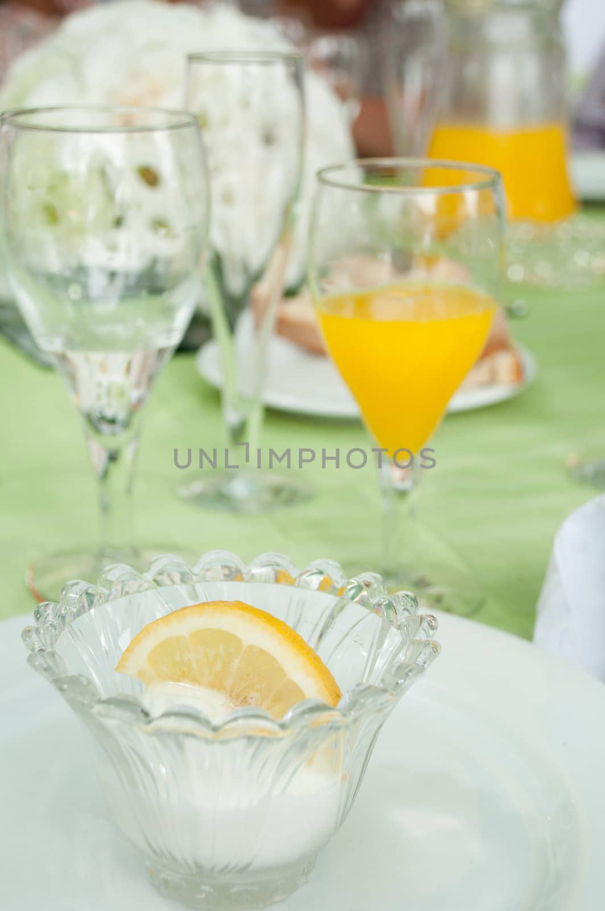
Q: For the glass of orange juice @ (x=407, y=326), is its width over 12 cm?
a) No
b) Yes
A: a) No
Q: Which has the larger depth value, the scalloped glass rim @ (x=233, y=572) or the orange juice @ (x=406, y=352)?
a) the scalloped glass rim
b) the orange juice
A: b) the orange juice
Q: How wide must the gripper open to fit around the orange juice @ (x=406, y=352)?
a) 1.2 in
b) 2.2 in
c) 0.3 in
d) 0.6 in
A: b) 2.2 in
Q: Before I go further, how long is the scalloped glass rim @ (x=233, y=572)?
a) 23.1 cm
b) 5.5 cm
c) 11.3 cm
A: c) 11.3 cm
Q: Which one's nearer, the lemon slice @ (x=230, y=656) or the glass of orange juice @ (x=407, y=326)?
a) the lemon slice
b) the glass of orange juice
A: a) the lemon slice
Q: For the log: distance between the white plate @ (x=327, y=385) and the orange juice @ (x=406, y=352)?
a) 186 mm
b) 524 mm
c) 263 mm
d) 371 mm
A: a) 186 mm
